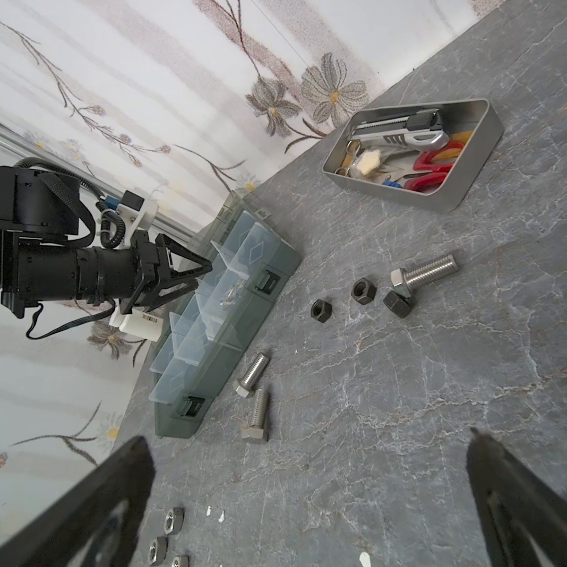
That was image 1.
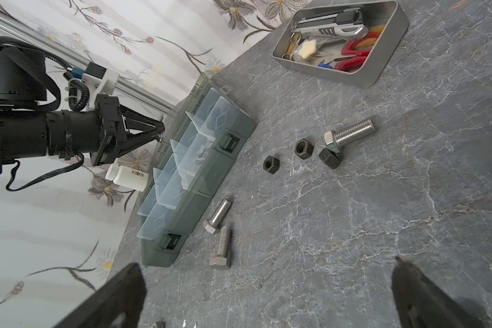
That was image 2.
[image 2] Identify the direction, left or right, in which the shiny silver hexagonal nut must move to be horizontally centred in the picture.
right

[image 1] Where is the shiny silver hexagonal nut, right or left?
left

